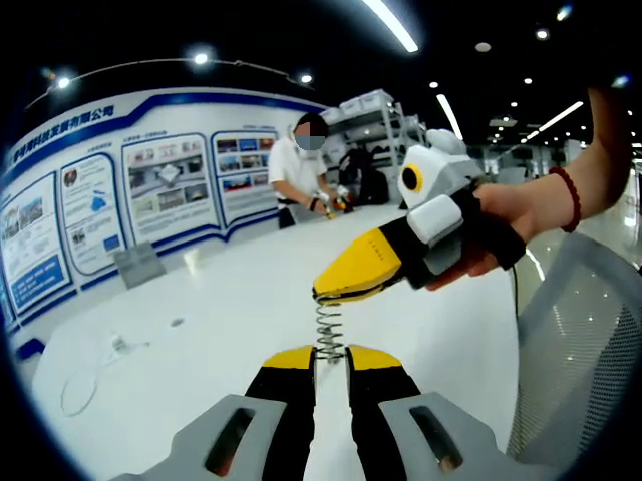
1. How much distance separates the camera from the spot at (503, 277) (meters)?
0.34 meters
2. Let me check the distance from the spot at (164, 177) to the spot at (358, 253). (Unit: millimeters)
2255 millimeters
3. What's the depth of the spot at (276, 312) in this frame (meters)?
0.40 meters
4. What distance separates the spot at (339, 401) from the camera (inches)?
8 inches
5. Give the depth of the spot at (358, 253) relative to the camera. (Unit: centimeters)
12 centimeters
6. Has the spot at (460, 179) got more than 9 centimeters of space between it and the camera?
Yep
